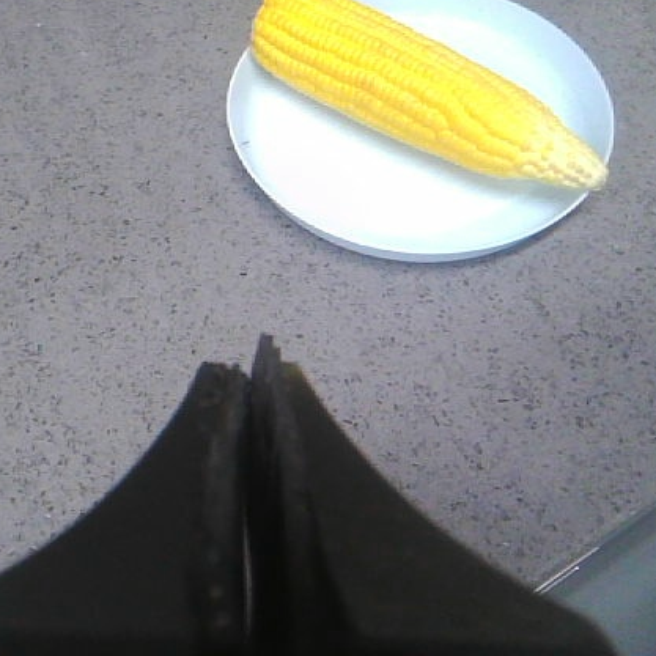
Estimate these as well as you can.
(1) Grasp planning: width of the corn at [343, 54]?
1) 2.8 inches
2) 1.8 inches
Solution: 2
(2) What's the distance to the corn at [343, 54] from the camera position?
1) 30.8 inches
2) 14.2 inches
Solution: 2
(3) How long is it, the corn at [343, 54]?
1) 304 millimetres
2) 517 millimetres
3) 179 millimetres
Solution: 3
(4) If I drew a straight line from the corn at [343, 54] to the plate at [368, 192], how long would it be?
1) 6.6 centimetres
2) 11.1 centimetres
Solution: 1
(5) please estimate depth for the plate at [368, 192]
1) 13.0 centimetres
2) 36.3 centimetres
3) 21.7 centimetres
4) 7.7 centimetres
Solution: 2
